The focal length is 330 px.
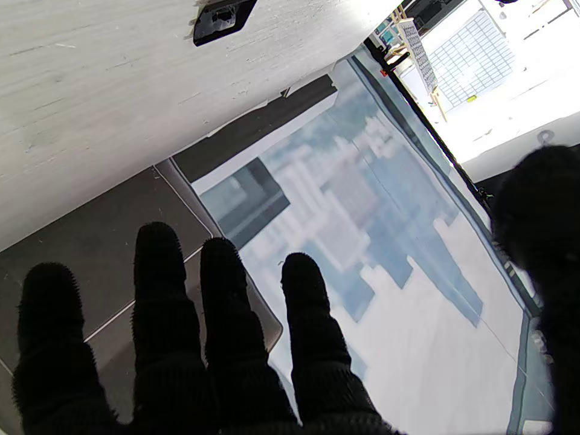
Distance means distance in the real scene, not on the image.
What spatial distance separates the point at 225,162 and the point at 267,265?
0.23 m

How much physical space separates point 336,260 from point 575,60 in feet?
14.19

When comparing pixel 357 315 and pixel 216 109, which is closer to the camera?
pixel 216 109

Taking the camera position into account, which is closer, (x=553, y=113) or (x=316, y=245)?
(x=316, y=245)

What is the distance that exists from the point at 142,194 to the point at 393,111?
31.42 inches

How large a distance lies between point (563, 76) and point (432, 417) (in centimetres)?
435.7

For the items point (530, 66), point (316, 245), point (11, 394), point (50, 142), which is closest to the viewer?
point (50, 142)

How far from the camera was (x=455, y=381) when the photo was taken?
828 mm

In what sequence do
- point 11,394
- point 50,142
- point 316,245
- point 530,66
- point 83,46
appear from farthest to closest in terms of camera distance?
point 530,66
point 316,245
point 11,394
point 50,142
point 83,46

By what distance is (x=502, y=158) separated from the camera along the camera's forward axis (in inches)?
176.09

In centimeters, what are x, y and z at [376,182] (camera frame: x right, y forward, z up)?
(22.5, 89.5, 9.2)

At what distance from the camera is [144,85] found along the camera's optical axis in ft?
0.90

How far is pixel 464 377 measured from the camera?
0.85m

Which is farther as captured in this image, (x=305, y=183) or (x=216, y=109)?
(x=305, y=183)

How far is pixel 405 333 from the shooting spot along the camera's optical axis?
0.79m

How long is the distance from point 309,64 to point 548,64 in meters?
4.21

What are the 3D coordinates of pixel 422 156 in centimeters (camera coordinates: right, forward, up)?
(39.4, 103.7, 18.5)

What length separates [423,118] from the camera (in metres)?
1.10

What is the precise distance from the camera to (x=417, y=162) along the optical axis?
40.05 inches

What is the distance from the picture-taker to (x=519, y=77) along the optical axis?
380.8 cm

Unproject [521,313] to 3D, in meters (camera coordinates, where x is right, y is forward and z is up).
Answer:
(0.708, 1.079, -0.297)

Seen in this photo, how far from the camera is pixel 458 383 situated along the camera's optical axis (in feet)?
2.72

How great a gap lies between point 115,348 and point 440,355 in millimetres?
733
